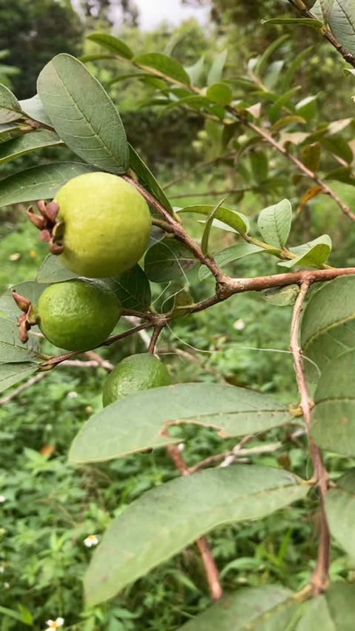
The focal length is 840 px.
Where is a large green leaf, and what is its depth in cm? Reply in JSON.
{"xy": [174, 410], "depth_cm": 33.5}
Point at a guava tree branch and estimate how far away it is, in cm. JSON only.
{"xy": [315, 452], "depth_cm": 34.2}
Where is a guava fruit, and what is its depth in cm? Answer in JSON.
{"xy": [101, 225], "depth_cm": 36.1}
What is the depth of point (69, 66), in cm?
41.5
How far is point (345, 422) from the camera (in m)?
0.32
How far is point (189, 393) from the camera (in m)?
0.34
